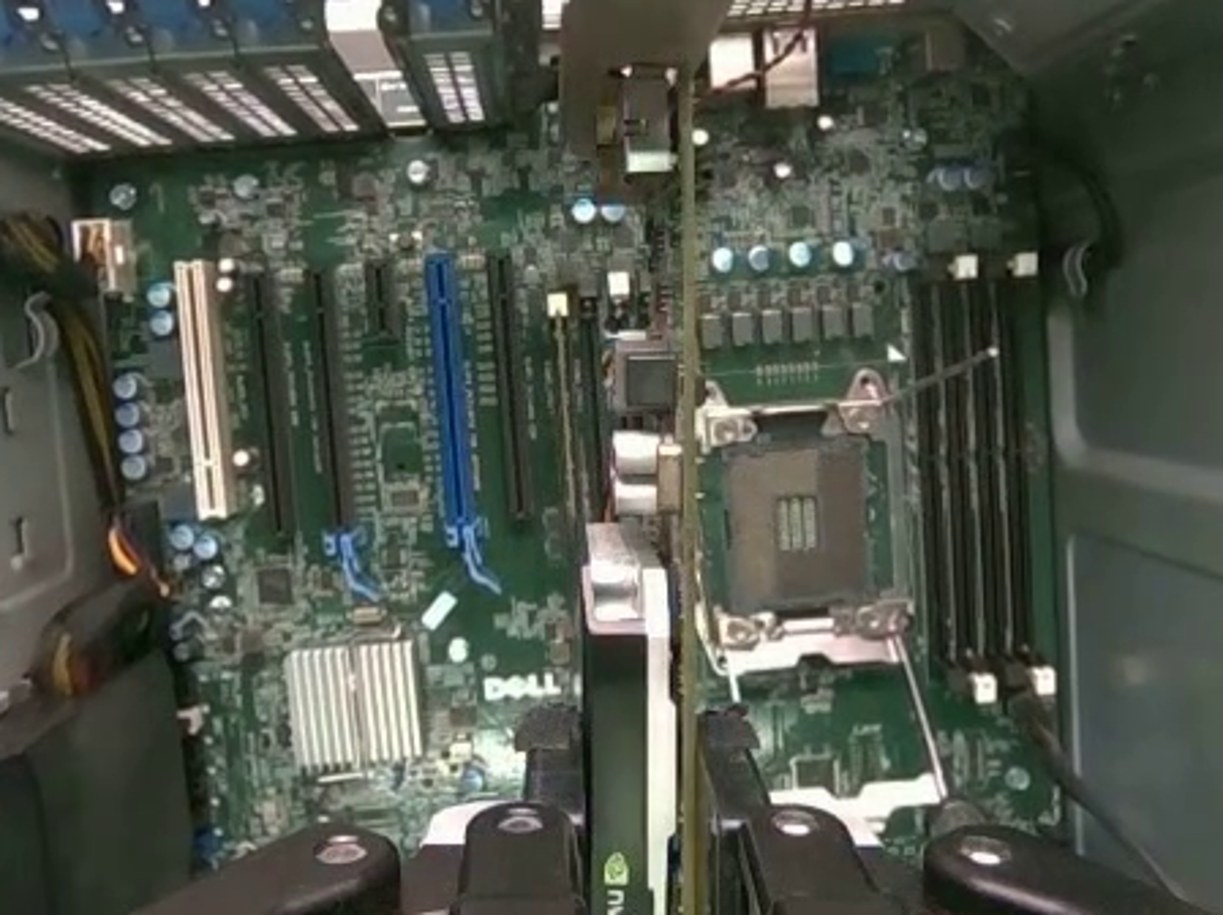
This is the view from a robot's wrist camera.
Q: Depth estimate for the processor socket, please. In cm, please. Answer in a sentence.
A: The processor socket has a depth from the camera of 37.0 cm.
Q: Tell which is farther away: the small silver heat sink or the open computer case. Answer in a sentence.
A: Comparing the small silver heat sink with the open computer case, the object at greater depth is the small silver heat sink.
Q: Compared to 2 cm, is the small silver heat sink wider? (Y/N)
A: Y
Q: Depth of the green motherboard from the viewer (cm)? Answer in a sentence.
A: The camera is separated from the green motherboard by 36.6 cm.
